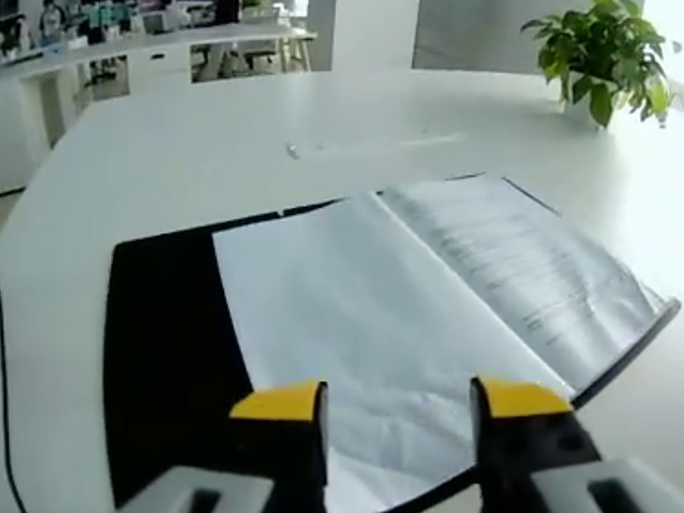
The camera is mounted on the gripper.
[request] please estimate depth for point (568,422)
[reply] approx. 7.7 centimeters
[request] camera to point (101,285) distance pls
[reply] approx. 30.9 centimeters
[request] How far is point (188,179) to point (252,470)?
[reply] approx. 46.3 centimeters
[request] Work out how far point (254,15) is from the camera's viewpoint.
[reply] approx. 386.9 centimeters
[request] At what distance from the camera does point (252,470) appear?
[reply] approx. 6.9 centimeters
[request] What is the Euclidean distance between point (101,285) and point (568,422)?
[reply] approx. 36.4 centimeters
[request] Estimate the distance that separates point (425,296) and point (254,15).
[reply] approx. 472.1 centimeters
[request] When you look at this photo, can you tell me which of the two, point (425,296) or point (188,179), is positioned farther away from the camera that took it?
[reply] point (188,179)
